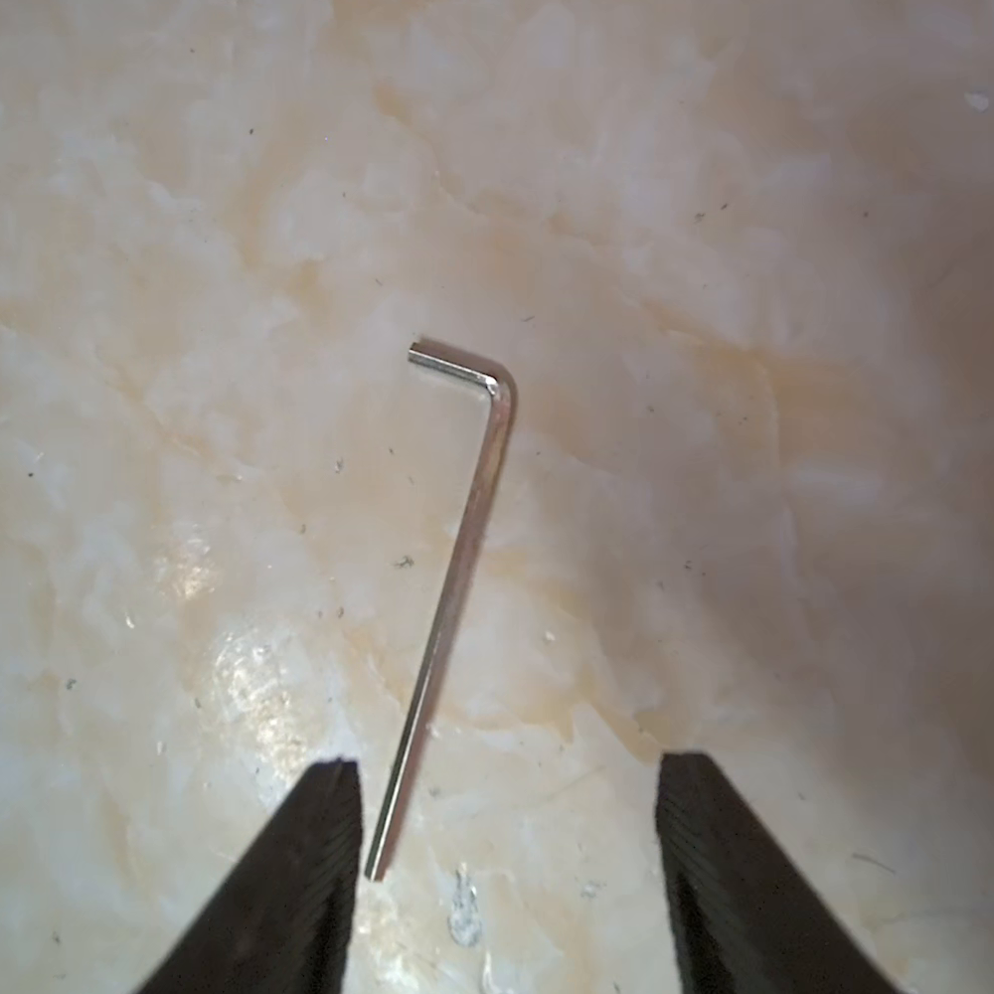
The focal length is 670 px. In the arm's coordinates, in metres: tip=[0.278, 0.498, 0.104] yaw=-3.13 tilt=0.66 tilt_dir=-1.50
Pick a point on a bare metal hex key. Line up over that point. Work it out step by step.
Bare metal hex key: at (438, 356)
Spot straight below the gripper: (514, 708)
Error right in the image ≈ -0.022 m
Error up in the image ≈ 0.089 m
Image right, in the arm's axes = (cos(yaw), sin(yaw)) = (cos(-3.13), sin(-3.13)) = (-1.000, -0.012)
Image up, in the arm's axes = (-sin(yaw), cos(yaw)) = (0.012, -1.000)
Move = error right × image right + error up × image up = -0.022 × (-1.000, -0.012) + 0.089 × (0.012, -1.000) = (0.023, -0.089) m
Goal = tip + move = (0.278, 0.498) + (0.023, -0.089) = (0.301, 0.409) m
Distance to move = √(0.023² + (-0.089)²) = 0.092 m
Lined up already (within 0.02 m)? 0.092 ≥ 0.02, so no
